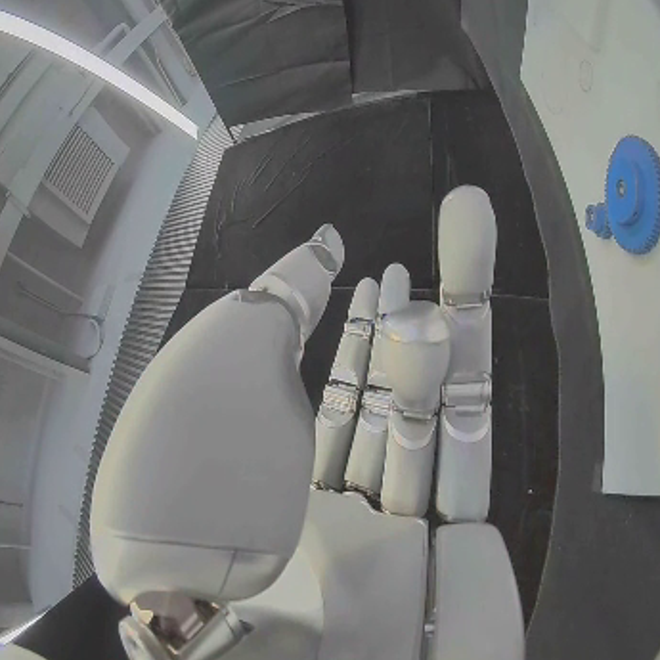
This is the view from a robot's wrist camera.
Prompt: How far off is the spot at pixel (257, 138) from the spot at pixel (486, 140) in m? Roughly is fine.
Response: ~1.24 meters

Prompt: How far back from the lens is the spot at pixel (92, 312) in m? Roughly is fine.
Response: ~1.38 meters

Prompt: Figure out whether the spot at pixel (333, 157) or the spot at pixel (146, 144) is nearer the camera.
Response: the spot at pixel (333, 157)

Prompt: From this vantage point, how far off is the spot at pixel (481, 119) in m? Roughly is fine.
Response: ~0.87 meters

